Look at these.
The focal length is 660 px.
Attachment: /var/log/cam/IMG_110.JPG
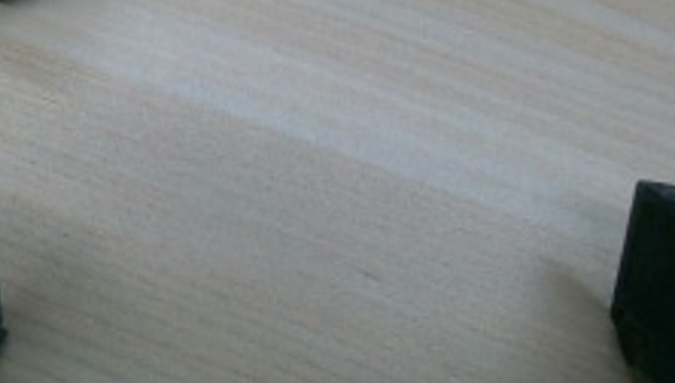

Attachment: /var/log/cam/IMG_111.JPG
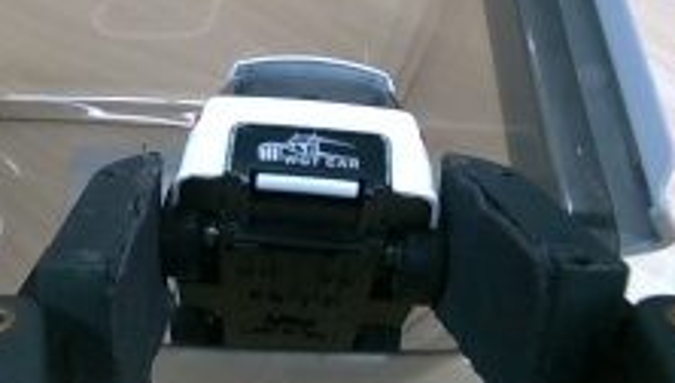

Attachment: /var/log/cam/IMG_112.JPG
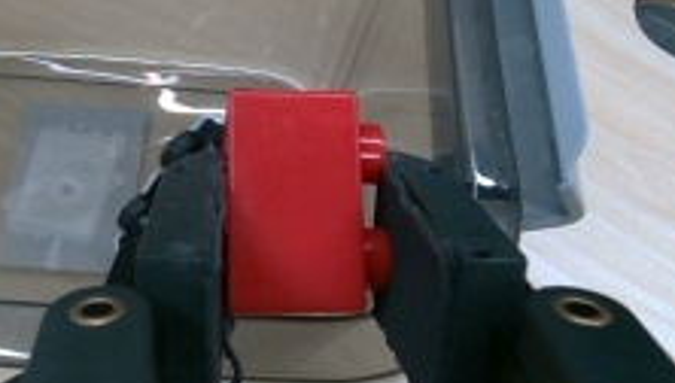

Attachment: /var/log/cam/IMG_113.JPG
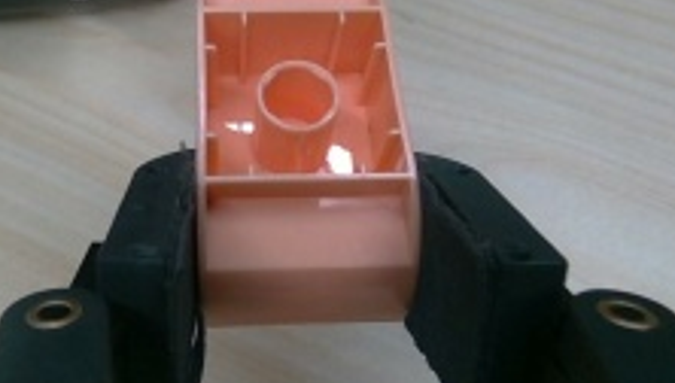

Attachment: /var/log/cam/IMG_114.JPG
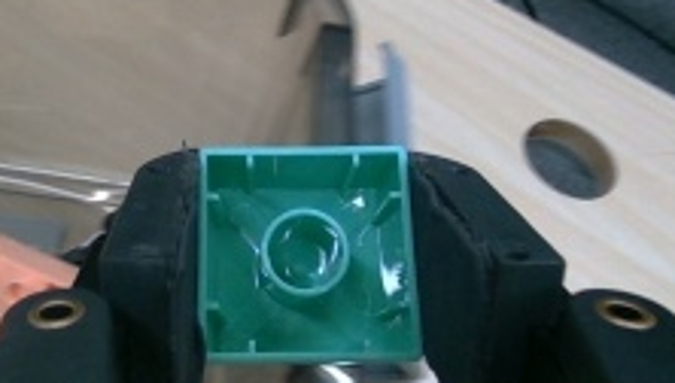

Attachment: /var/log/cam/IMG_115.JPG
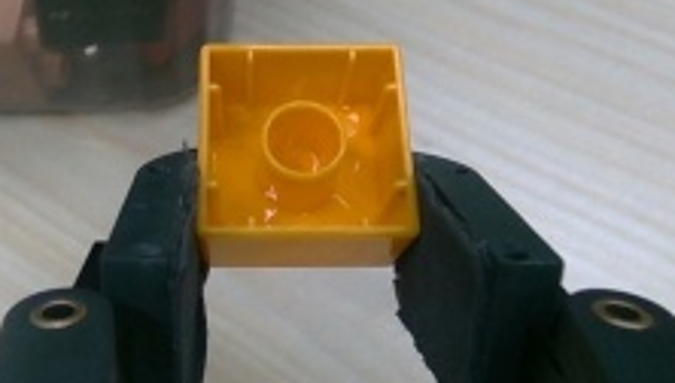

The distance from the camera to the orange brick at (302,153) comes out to 109 millimeters.
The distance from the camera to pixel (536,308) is 77 millimeters.
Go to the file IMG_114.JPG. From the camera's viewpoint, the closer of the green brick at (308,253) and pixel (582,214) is the green brick at (308,253).
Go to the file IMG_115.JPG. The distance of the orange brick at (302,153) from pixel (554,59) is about 139 millimeters.
